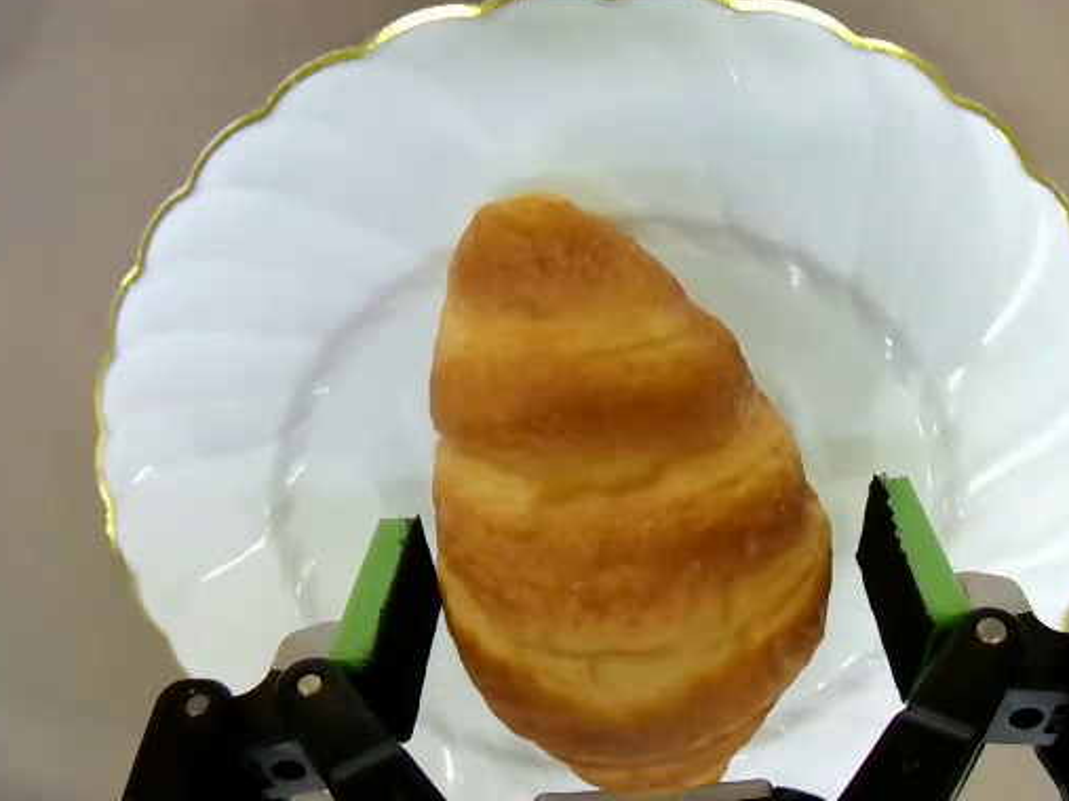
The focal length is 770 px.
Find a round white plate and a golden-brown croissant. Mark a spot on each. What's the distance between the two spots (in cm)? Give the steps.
Round white plate: pixel (922, 275), depth ≈ 12.4 cm
Golden-brown croissant: pixel (623, 517), depth ≈ 10.6 cm
Gap in the image plane ≈ 6.4 cm
Depth gap = 12.4 − 10.6 = 1.8 cm
Total distance = √(gap in the image plane² + depth gap²) = √(6.4² + 1.8²) = 6.6 cm
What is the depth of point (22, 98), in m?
0.13
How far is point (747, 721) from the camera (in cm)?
12.0
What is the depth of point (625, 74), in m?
0.11
